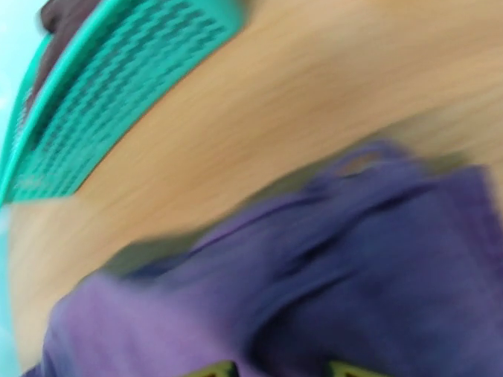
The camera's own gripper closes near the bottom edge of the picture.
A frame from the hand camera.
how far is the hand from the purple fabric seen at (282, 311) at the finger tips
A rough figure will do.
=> 4 centimetres
